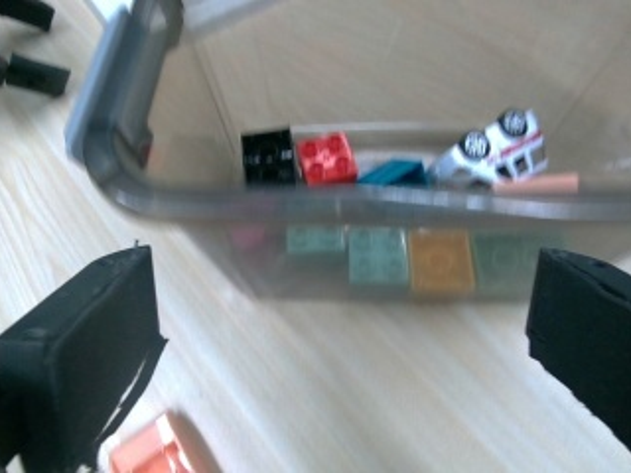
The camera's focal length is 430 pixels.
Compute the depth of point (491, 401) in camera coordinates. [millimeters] 219 millimeters
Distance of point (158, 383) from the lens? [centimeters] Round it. 23 centimeters
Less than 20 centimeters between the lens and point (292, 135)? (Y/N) N
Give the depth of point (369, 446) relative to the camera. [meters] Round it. 0.21 meters
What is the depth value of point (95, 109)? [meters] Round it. 0.15 meters
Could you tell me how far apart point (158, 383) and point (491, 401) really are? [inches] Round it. 7 inches
